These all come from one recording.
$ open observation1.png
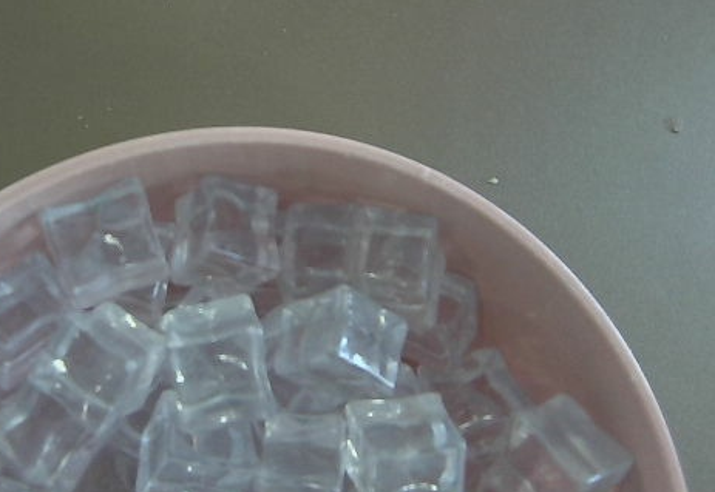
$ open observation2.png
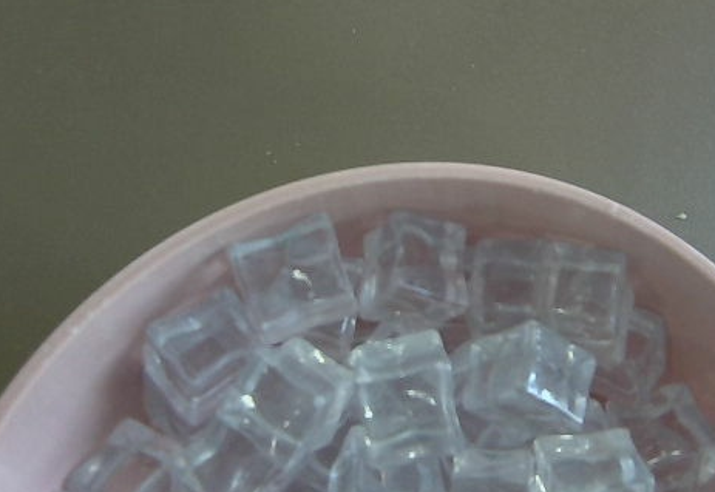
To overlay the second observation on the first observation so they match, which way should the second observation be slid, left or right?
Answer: left
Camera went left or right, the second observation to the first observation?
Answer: right
